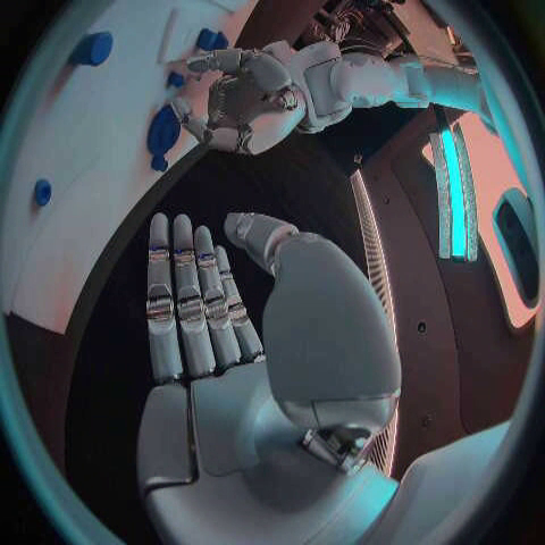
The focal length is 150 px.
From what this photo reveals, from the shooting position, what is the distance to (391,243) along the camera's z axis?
147.5 cm

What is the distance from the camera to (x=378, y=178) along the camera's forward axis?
184.4 cm

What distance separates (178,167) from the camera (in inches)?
10.62

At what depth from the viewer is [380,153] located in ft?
6.068

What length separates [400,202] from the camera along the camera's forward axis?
55.72 inches

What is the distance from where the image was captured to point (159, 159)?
0.545 ft

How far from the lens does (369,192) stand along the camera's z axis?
2.009 meters

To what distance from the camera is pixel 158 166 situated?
0.561ft

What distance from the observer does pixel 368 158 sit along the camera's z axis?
213.6 cm
